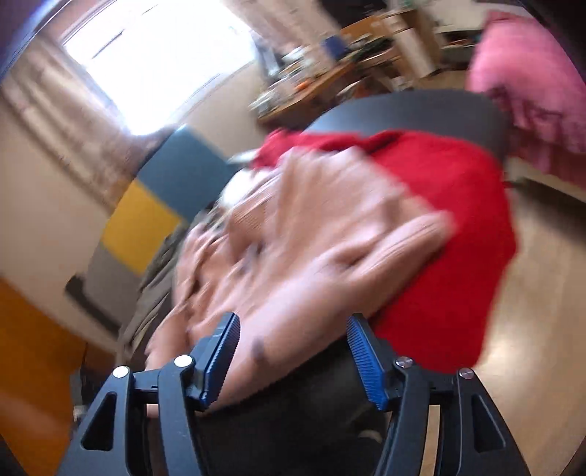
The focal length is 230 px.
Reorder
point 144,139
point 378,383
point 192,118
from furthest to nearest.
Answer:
1. point 192,118
2. point 144,139
3. point 378,383

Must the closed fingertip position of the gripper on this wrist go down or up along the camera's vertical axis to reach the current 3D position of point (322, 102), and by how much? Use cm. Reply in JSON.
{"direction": "up", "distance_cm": 83.3}

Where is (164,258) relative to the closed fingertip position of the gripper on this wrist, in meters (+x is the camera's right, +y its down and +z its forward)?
(-0.599, -0.007, 0.823)

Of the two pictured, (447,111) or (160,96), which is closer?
(447,111)

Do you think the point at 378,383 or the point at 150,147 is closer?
the point at 378,383

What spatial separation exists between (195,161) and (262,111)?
59.9cm

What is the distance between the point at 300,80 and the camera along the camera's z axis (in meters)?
1.034

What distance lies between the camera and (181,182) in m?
0.991

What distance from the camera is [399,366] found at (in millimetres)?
64

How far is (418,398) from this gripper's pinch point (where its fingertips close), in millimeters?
90

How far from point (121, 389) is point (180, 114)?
4.960 ft

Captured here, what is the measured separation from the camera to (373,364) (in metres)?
0.071

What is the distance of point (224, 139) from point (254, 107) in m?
0.293

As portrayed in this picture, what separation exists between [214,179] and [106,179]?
2.094ft

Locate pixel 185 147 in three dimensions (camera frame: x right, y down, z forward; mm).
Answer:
(-531, -535, 965)

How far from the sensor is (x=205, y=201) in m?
1.048

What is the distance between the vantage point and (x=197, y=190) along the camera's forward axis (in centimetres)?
102.7

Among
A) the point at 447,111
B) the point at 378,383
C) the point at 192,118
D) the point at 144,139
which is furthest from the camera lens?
the point at 192,118

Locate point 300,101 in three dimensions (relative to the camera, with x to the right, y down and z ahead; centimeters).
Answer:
(5.2, -74.2, 92.2)

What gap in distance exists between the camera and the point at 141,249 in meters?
0.989

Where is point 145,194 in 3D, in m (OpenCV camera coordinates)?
(-0.727, -0.294, 0.940)

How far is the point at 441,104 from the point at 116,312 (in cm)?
164.5

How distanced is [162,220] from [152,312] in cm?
45.8

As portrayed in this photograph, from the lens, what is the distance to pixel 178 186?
99.0 centimetres

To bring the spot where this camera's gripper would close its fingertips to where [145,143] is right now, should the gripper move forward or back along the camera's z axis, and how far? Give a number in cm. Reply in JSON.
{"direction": "forward", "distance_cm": 74.2}

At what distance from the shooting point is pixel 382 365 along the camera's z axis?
0.220 ft

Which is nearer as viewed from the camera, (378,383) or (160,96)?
(378,383)
